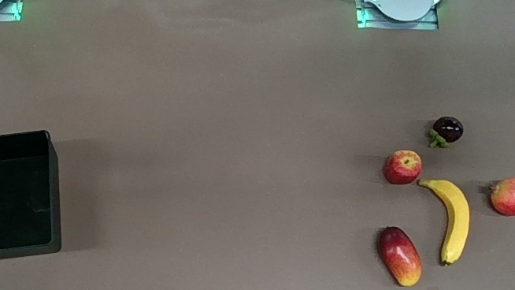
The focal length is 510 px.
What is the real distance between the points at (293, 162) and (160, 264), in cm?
37.0
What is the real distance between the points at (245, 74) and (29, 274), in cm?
66.1
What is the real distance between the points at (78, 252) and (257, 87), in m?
0.555
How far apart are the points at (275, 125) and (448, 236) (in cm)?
43.3
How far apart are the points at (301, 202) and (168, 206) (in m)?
0.285
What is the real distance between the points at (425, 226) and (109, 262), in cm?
67.1
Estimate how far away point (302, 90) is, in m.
1.194
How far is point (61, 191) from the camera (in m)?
1.113
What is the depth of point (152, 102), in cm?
118.6
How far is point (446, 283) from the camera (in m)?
1.052
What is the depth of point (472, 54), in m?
1.226
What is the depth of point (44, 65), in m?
1.219
